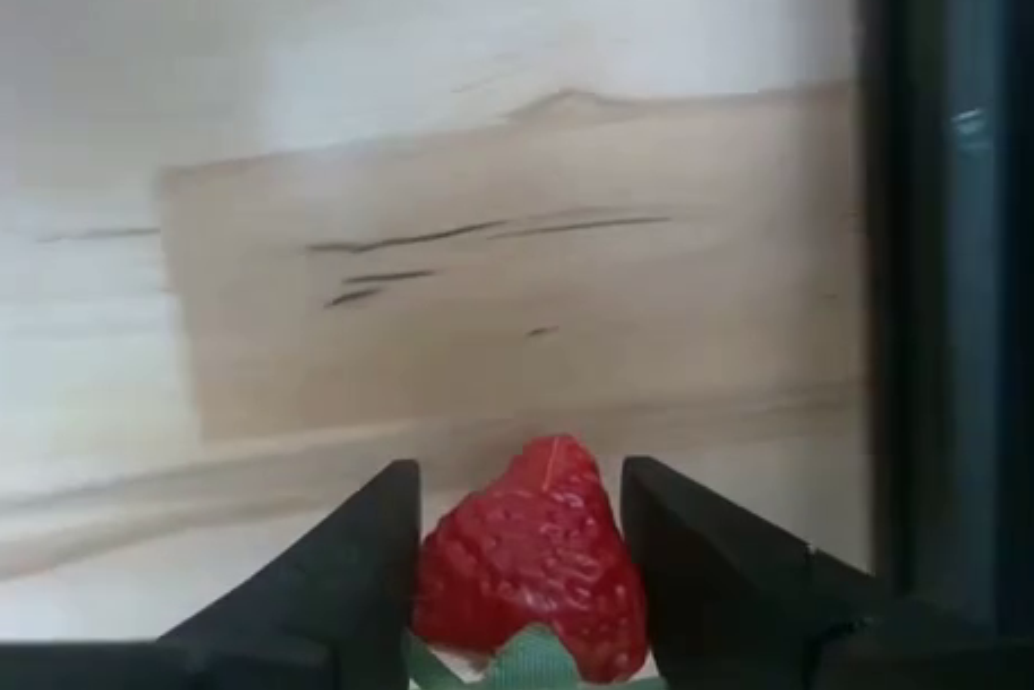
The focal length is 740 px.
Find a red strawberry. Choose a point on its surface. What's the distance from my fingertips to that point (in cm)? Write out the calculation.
Where the fingertips would meet: at (523, 485), depth ≈ 10.9 cm
Red strawberry: at (528, 566), depth ≈ 8.6 cm
Forward = object depth − fingertip depth = 8.6 − 10.9 = -2.3 cm
Right of the fingertips ≈ -0.2 cm
Down from the fingertips ≈ 0.6 cm
Total distance = √(forward² + right² + down²) = √((-2.3)² + (-0.2)² + 0.6²) = 2.4 cm
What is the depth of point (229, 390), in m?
0.113
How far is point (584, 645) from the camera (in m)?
0.083
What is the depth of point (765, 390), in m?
0.112
